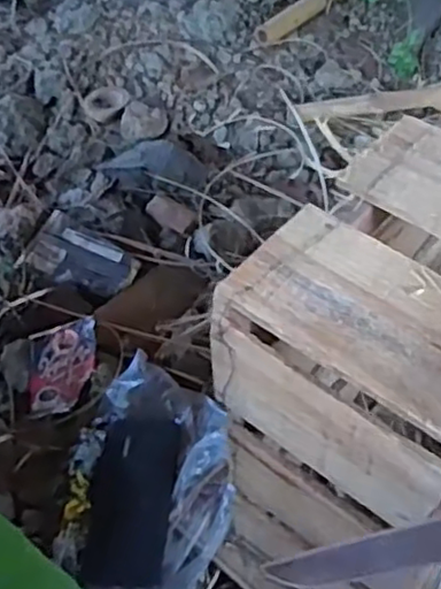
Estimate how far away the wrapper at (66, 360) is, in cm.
81.6
